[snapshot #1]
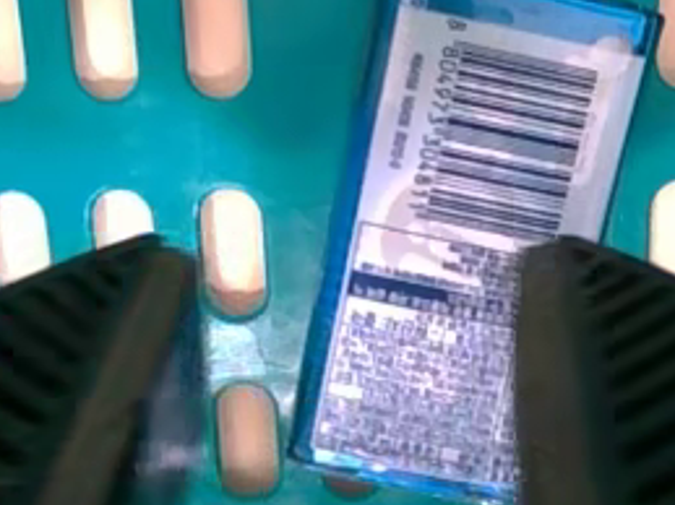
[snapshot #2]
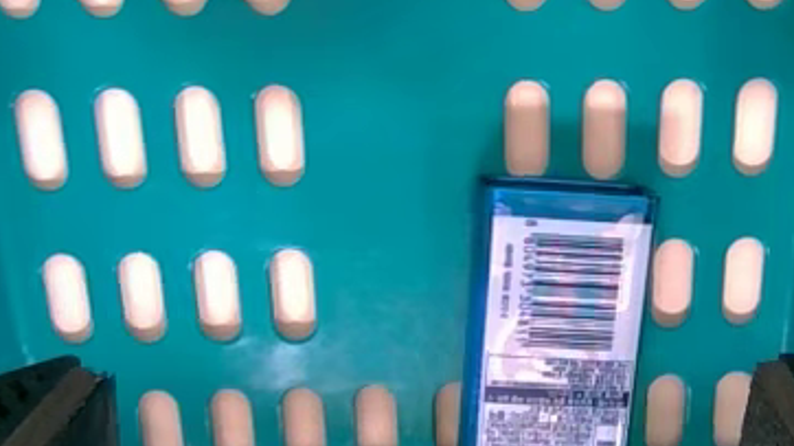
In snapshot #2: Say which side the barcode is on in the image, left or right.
right

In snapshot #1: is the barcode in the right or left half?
right

